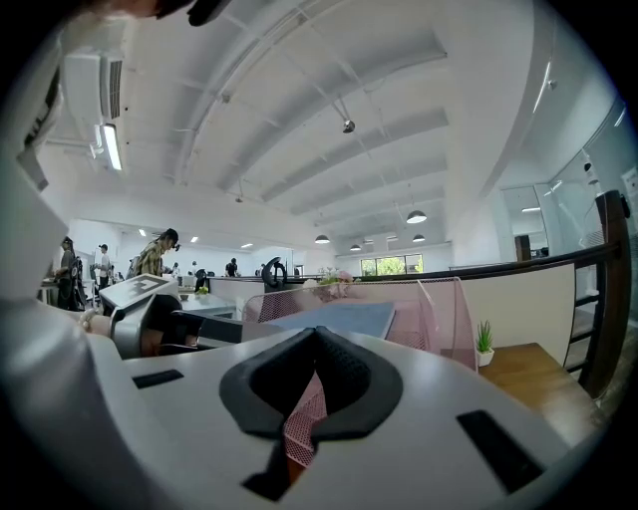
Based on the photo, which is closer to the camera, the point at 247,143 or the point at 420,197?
the point at 247,143

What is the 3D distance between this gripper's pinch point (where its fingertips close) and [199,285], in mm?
2542

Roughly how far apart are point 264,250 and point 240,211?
63.57 inches

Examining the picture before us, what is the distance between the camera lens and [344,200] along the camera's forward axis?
15.776 feet

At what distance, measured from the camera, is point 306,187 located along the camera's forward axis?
4421 mm

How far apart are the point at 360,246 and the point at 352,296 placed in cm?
525.2

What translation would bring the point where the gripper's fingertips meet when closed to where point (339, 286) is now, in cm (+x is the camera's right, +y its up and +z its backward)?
(9.3, -7.5, -43.9)

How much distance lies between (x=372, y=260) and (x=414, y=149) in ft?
12.671

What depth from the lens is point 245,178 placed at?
3.675 m

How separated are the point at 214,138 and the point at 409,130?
3.798m

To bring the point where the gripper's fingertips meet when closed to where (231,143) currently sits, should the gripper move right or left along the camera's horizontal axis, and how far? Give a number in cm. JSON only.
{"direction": "left", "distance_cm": 170.2}

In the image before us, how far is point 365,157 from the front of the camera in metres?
3.150

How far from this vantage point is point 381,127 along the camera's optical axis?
7.521 feet

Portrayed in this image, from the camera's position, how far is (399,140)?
2.479 m

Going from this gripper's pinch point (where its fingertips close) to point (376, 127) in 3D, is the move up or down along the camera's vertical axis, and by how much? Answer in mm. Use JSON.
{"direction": "up", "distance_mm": 2475}

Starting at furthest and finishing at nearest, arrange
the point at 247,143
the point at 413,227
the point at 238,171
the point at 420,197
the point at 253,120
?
the point at 413,227, the point at 420,197, the point at 238,171, the point at 247,143, the point at 253,120

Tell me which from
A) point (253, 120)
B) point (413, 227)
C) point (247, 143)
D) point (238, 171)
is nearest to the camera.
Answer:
point (253, 120)

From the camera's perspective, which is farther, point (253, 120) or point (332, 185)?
point (332, 185)

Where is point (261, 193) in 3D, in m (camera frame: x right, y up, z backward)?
(-1.817, 1.946, -4.695)

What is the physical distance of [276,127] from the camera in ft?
7.325

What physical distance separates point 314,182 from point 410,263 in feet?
14.526

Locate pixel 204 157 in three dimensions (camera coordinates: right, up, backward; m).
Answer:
(-2.432, 2.060, -2.533)

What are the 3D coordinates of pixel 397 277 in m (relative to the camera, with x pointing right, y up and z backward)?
(0.354, -0.112, -0.606)

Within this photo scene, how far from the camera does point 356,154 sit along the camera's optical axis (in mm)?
3032

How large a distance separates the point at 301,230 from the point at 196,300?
182.63 inches

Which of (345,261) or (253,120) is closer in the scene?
(253,120)

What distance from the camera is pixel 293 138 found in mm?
2623
